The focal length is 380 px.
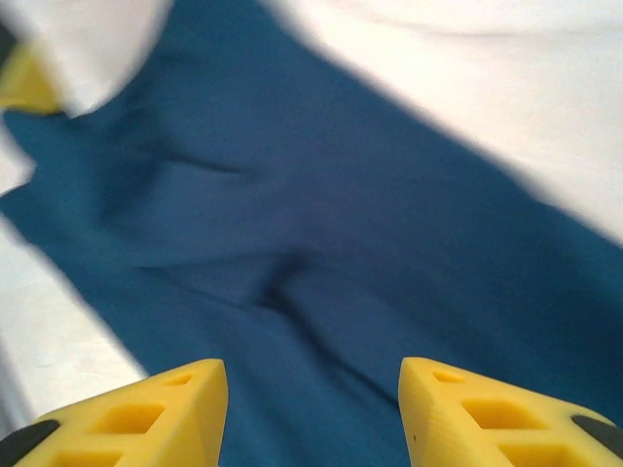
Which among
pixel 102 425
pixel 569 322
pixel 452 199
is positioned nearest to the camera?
pixel 102 425

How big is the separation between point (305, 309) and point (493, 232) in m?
0.106

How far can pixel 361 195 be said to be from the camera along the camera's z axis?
8.51 inches

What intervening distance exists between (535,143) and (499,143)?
0.058 ft

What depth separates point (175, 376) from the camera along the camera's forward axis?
0.081 metres

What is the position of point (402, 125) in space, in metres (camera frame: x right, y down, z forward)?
(0.056, -0.064, 0.222)

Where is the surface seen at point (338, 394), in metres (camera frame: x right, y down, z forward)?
(0.016, 0.082, 0.196)

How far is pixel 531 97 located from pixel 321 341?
0.178m

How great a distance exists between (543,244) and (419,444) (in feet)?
0.472

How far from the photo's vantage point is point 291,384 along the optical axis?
204mm

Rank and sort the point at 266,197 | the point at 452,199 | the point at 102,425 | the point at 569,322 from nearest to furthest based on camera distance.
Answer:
the point at 102,425 → the point at 569,322 → the point at 452,199 → the point at 266,197

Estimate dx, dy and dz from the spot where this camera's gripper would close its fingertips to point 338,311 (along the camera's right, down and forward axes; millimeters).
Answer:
(15, 7, 114)

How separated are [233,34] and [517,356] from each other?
0.267m

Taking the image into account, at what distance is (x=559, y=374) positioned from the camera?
0.171 m

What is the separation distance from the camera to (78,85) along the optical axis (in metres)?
0.329

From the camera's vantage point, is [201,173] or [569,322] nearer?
[569,322]

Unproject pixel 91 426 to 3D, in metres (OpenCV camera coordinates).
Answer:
(-0.036, 0.032, 0.063)

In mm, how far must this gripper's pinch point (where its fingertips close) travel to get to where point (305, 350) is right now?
117

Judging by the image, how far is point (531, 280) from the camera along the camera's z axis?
18.2cm

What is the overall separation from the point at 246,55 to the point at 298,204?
11.7cm

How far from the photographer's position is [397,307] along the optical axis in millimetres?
198

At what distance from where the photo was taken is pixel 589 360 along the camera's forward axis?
168 mm

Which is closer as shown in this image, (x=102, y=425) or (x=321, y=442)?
(x=102, y=425)

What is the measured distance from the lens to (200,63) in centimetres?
27.4

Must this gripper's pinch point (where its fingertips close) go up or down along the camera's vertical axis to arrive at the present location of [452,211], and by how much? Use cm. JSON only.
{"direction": "up", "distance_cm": 4.7}

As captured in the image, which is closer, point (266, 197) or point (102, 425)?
point (102, 425)

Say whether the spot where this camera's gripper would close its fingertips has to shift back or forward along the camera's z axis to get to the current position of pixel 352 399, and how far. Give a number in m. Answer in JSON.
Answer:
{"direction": "forward", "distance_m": 0.101}
